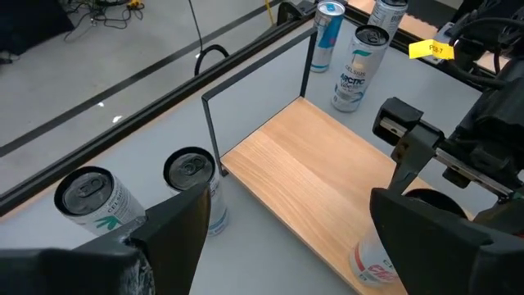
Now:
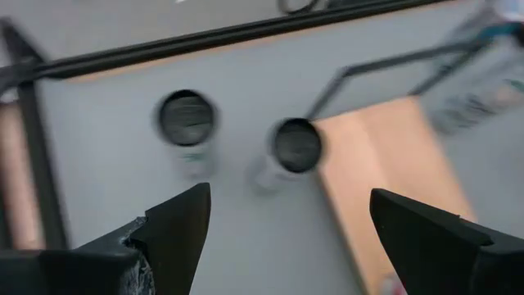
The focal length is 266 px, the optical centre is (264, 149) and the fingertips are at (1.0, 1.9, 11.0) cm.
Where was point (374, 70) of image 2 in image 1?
[231, 85]
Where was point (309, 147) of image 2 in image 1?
[202, 164]
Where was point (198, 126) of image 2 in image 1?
[99, 191]
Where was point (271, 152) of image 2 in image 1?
[168, 184]
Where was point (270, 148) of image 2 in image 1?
[167, 182]
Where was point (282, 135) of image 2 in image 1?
[171, 166]
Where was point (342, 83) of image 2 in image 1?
[210, 107]
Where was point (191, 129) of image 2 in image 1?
[92, 196]
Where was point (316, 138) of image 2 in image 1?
[207, 155]
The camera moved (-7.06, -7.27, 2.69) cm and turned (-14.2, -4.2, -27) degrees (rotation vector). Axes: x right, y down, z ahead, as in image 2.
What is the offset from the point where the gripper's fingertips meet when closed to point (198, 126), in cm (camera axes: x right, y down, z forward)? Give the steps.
In image 1: (99, 191)
Lens distortion: small
Corrected for the turn = (99, 191) rotated by (14.2, 4.2, 27) degrees = (135, 53)
Shift in y = 53 - 126 = -73 px
Pixels from centre = 53 - 149 = -96 px
Depth = (focal length × move down - pixels from centre × move ahead) / shift = (266 × (-7.27) - (-96) × 2.69) / (-73) = (-1933.82 - (-258.24)) / (-73) = -1675.58 / (-73) = 23.0 cm
Right of the camera = (x - centre x) × depth / focal length = (198 - 264) × 23.0 / 266 = -5.7 cm
Down from the camera = (y - centre y) × depth / focal length = (126 - 149) × 23.0 / 266 = -2.0 cm
From the fingertips = (right, down, depth) - fingertips = (-5.7, -2.0, 23.0) - (1.0, 1.9, 11.0) = (-6.7, -3.9, 12.0) cm
Between the fingers? no
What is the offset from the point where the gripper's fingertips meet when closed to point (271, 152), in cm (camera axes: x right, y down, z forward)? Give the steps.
In image 1: (168, 184)
Lens distortion: small
Corrected for the turn = (168, 184) rotated by (14.2, 4.2, 27) degrees = (197, 77)
Shift in y = 77 - 152 = -75 px
Pixels from centre = 77 - 149 = -72 px
Depth = (focal length × move down - pixels from centre × move ahead) / shift = (266 × (-7.27) - (-72) × 2.69) / (-75) = (-1933.82 - (-193.68)) / (-75) = -1740.14 / (-75) = 23.2 cm
Right of the camera = (x - centre x) × depth / focal length = (271 - 264) × 23.2 / 266 = 0.6 cm
Down from the camera = (y - centre y) × depth / focal length = (152 - 149) × 23.2 / 266 = 0.3 cm
From the fingertips = (right, down, depth) - fingertips = (0.6, 0.3, 23.2) - (1.0, 1.9, 11.0) = (-0.4, -1.6, 12.2) cm
Between the fingers? no
